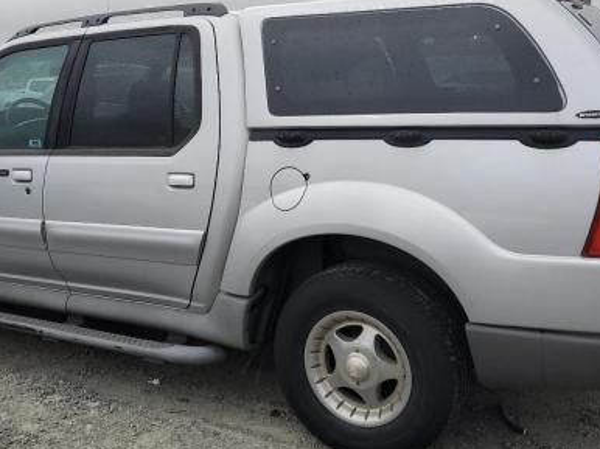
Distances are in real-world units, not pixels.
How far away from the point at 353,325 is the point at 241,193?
72 cm

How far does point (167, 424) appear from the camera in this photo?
3524mm

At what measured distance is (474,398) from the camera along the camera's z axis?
12.1 ft

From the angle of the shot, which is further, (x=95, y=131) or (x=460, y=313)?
(x=95, y=131)

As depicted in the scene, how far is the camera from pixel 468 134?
2.75m

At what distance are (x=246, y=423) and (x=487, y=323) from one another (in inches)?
51.3

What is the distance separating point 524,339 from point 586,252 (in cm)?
38

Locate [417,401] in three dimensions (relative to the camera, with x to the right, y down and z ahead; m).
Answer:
(0.44, 0.67, 2.93)

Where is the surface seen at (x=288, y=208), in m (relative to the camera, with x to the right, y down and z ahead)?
(-0.05, -0.06, 3.08)

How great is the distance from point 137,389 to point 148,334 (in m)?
0.28

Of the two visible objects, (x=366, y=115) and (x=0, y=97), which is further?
(x=0, y=97)

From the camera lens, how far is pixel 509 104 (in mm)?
2701

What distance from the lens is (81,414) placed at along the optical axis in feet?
11.9

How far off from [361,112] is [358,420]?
48.5 inches

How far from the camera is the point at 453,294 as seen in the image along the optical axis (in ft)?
9.57

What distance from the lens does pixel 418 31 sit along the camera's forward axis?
2.94 m

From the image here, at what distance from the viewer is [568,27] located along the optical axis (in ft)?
8.84

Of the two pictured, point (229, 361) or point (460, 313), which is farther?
point (229, 361)

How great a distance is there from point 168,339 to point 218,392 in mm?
444

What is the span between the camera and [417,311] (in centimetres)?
287

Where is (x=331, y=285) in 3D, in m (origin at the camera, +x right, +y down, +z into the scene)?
(0.12, 0.24, 3.02)
